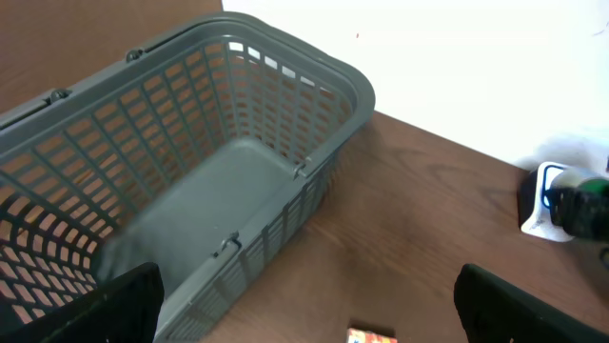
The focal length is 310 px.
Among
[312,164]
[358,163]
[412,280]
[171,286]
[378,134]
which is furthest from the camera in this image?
[378,134]

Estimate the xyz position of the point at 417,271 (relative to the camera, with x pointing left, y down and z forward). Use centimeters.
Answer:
(-19.2, 17.2, 53.5)

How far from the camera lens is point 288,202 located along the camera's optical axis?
301 millimetres

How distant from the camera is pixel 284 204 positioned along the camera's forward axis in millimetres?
298

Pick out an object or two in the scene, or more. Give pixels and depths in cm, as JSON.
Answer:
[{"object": "grey basket", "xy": [238, 124], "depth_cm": 60.5}]

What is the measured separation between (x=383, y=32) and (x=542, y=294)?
55.0cm

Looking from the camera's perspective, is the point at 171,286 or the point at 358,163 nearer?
the point at 171,286

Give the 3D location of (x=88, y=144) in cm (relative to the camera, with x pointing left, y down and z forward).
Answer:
(28.3, -3.6, 39.8)

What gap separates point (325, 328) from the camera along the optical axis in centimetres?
47.9

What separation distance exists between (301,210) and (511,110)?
46.4 centimetres

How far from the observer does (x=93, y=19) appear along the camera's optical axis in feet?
1.67

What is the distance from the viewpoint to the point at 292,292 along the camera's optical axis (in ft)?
1.67

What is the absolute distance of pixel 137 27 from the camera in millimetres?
578

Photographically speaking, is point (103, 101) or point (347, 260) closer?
point (103, 101)

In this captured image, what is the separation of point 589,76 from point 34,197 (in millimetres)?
817

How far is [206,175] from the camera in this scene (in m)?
0.59

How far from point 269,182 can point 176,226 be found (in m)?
0.18

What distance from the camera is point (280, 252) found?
544 millimetres
